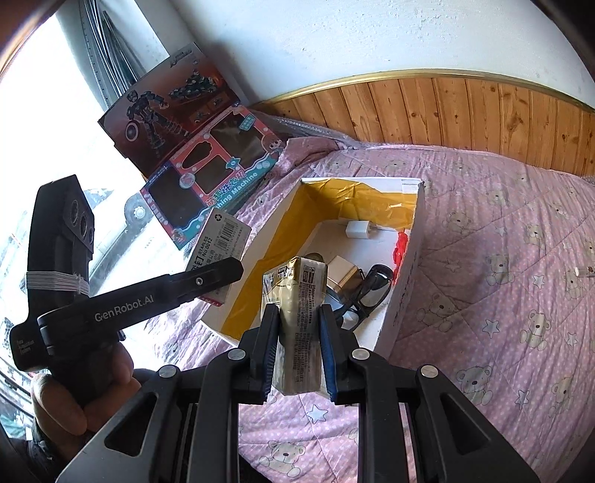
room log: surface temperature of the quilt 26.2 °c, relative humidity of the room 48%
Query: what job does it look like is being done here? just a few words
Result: packing or unpacking a box
Query: Can you tell how far pixel x=349, y=314 is from the camera?
Result: I'd estimate 0.331 meters.
Query: The gold sachet at x=298, y=297 is how far from the camera?
Result: It's about 0.112 meters away.
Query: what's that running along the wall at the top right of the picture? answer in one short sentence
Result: it's a strip of wooden panelling.
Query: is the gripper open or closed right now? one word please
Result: closed
Query: Under 0.2 meters from the camera, pixel x=182, y=359?
Result: No
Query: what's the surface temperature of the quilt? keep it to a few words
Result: 26.2 °c
